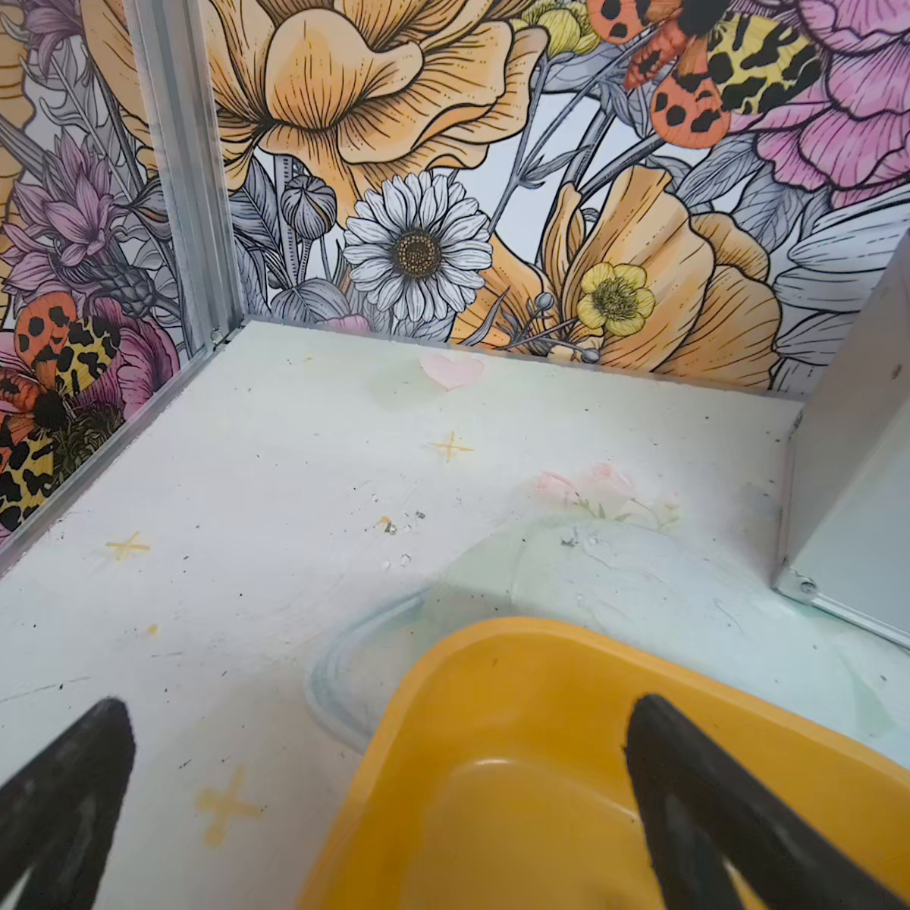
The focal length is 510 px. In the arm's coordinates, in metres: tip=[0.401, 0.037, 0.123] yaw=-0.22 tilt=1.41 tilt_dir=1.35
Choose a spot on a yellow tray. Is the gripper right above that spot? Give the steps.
Yellow tray: pixel (488, 813)
Spot straight below the gripper: (374, 842)
Error right in the picture ≈ 0.040 m
Error up in the picture ≈ 0.025 m
Picture right, in the arm's axes = (cos(yaw), sin(yaw)) = (cos(-0.22), sin(-0.22)) = (0.976, -0.218)
Picture up, in the arm's axes = (-sin(yaw), cos(yaw)) = (0.218, 0.976)
Move = error right · picture right + error up · picture up = 0.040 · (0.976, -0.218) + 0.025 · (0.218, 0.976) = (0.044, 0.016) m
Goal = tip + move = (0.401, 0.037) + (0.044, 0.016) = (0.445, 0.053) m
Length of the move = √(0.044² + 0.016²) = 0.047 m
Lined up (within 0.02 m)? 0.047 ≥ 0.02, so no
